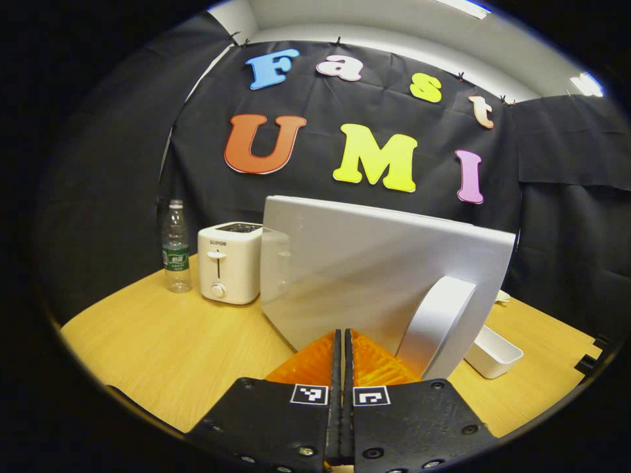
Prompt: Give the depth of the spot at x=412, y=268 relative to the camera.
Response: The spot at x=412, y=268 has a depth from the camera of 123 millimeters.

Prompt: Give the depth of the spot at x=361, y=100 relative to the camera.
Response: The spot at x=361, y=100 has a depth from the camera of 699 millimeters.

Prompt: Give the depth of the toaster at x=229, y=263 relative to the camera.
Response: The toaster at x=229, y=263 has a depth from the camera of 352 millimeters.

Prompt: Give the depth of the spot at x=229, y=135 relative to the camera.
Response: The spot at x=229, y=135 has a depth from the camera of 668 millimeters.

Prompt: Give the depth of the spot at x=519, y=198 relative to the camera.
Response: The spot at x=519, y=198 has a depth from the camera of 668 millimeters.

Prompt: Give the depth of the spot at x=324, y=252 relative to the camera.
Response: The spot at x=324, y=252 has a depth from the camera of 189 millimeters.

